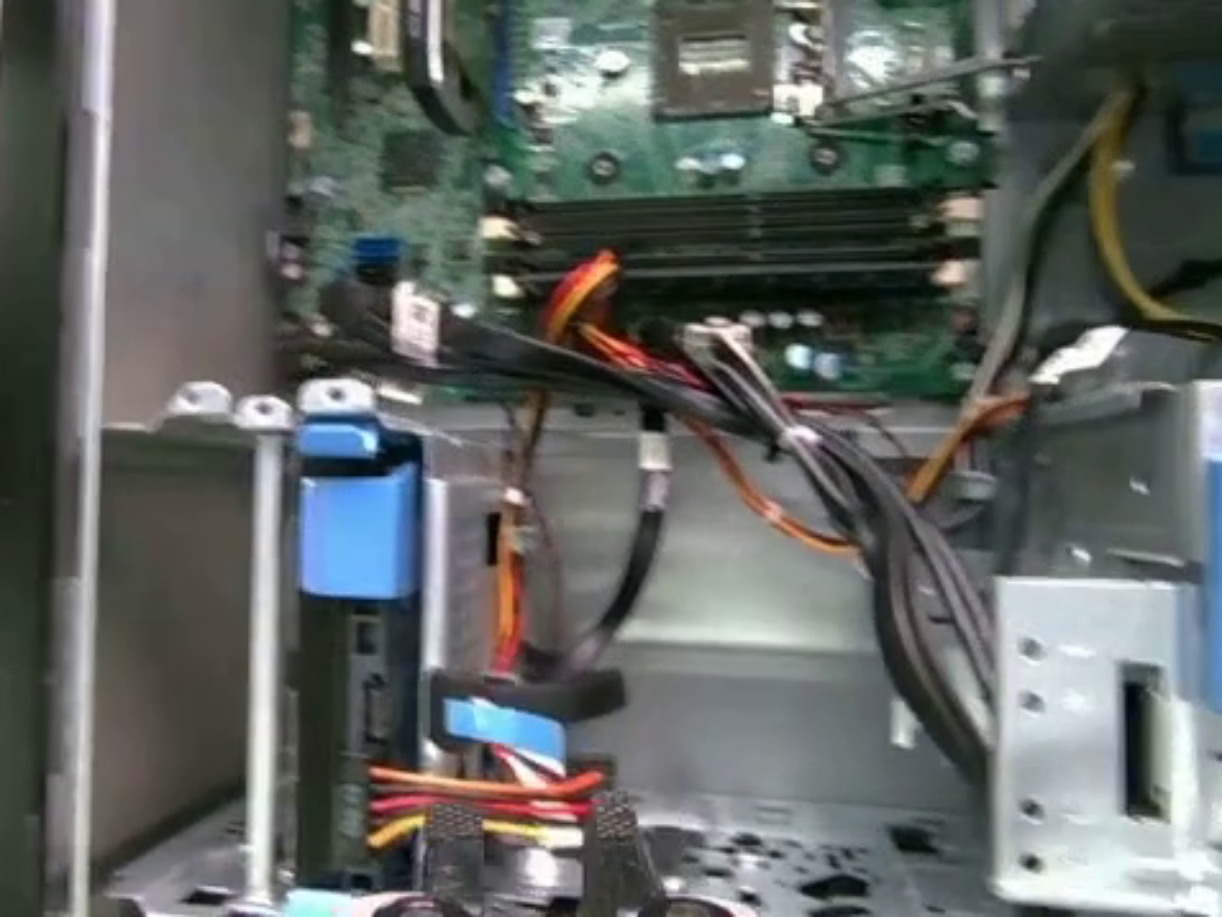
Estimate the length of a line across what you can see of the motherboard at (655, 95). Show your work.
Physical size ≈ 24.6 cm
Edge pixels: (296, 78), (995, 113)
Apparent size = √((995 − 296)² + (113 − 78)²) = 700 px
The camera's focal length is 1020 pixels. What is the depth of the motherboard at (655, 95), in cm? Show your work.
Depth = focal length × physical size ÷ apparent size = 1020 × 24.6 ÷ 700 = 35.8 cm
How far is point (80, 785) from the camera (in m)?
0.231
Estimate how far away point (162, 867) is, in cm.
25.6
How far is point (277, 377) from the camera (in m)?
0.378
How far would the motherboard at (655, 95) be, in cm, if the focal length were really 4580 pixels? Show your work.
Depth = focal length × physical size ÷ apparent size = 4580 × 24.6 ÷ 700 = 161.0 cm
